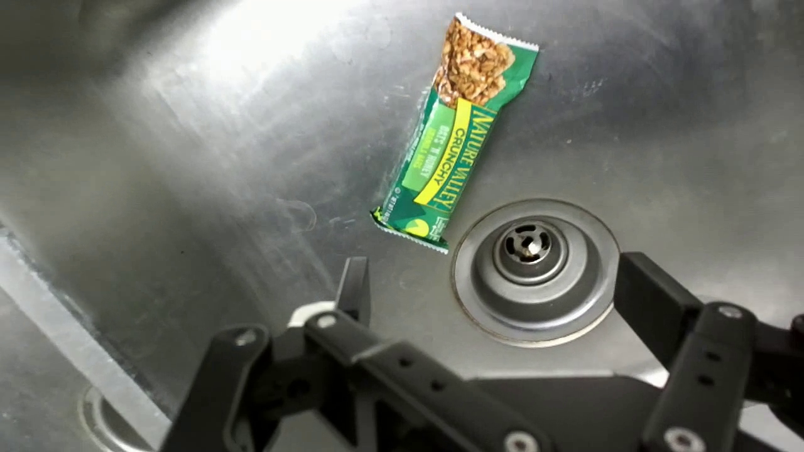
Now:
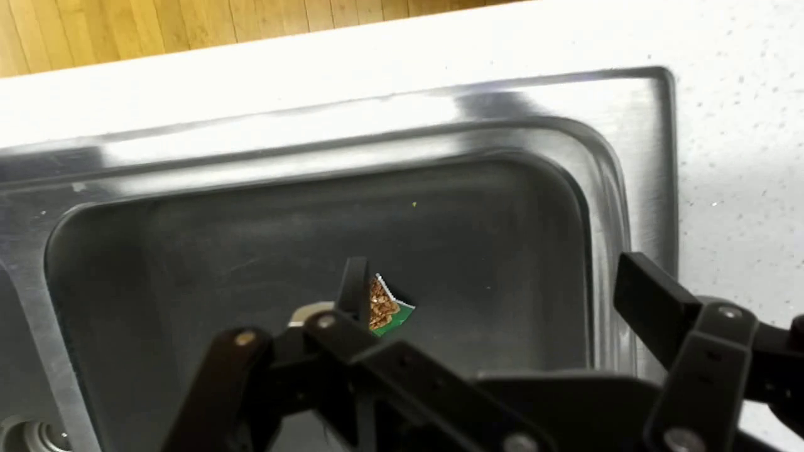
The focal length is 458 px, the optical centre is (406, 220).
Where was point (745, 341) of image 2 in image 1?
on the gripper
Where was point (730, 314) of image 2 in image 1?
on the gripper
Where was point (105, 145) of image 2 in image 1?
out of view
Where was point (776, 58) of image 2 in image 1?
out of view
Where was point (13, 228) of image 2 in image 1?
out of view
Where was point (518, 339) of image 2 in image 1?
[734, 47]
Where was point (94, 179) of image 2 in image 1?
out of view
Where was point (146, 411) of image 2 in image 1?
[197, 323]
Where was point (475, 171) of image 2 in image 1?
out of view
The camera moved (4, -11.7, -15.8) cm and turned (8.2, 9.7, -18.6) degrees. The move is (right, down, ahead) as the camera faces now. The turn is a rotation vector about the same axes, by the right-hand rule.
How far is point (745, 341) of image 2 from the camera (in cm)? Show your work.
Match in image 1: it moves with the camera, so can't triangulate
Estimated depth ~ 10.1 cm
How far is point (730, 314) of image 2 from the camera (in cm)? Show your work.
Match in image 1: it moves with the camera, so can't triangulate
Estimated depth ~ 11.2 cm
